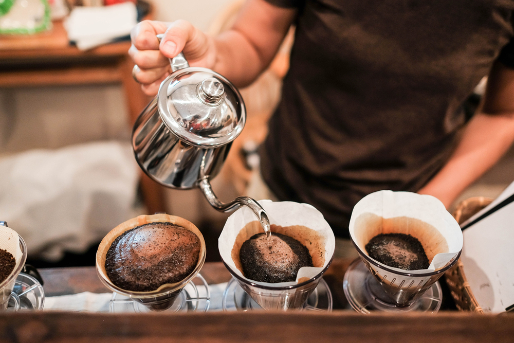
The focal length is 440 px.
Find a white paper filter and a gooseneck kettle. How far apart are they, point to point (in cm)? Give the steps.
White paper filter: pixel (280, 219), depth ~ 46.1 cm
Gooseneck kettle: pixel (192, 132), depth ~ 43.5 cm
Difference in the image plane ~ 12.7 cm
Depth difference = 46.1 - 43.5 = 2.6 cm
Straight-line distance = sqrt(difference in the image plane**2 + depth difference**2) = sqrt(12.7**2 + 2.6**2) = 13.0 cm
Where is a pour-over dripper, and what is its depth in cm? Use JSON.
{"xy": [414, 224], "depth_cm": 46.8}
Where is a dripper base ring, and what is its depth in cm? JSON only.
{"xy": [249, 303], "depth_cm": 47.2}
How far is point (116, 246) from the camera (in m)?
0.430
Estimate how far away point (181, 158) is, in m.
0.473
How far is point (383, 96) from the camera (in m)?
0.657
